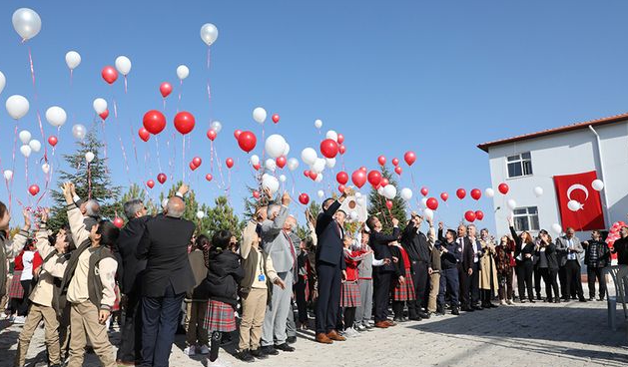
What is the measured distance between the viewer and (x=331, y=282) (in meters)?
6.10

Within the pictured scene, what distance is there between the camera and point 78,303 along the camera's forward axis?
13.0 feet

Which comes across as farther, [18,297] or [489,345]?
[18,297]

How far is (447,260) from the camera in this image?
30.0ft

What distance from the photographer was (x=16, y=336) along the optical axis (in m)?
7.07

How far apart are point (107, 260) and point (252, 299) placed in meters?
1.73

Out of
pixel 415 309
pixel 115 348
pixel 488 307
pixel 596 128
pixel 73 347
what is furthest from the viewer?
pixel 596 128

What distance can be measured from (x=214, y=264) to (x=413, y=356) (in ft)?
8.43

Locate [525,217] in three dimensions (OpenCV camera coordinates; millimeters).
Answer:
(11121, 1814, 22581)

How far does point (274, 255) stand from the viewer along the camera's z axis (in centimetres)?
559

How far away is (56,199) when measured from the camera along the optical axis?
22.9 meters

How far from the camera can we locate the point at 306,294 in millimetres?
7738

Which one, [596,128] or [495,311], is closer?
[495,311]

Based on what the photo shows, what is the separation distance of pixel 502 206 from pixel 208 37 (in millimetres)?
19039

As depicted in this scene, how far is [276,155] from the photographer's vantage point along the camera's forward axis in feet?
25.3

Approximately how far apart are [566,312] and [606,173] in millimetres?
15032

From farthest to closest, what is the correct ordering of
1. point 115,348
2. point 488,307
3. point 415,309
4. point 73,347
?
1. point 488,307
2. point 415,309
3. point 115,348
4. point 73,347

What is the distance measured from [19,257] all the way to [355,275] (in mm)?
6706

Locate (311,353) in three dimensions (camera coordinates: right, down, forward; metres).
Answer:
(-0.04, 2.14, 5.37)

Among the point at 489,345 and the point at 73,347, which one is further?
the point at 489,345

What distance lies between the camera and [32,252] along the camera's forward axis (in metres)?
8.45

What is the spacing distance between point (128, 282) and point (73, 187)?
119 centimetres

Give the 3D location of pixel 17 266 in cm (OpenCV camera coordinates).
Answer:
(-589, 166, 849)
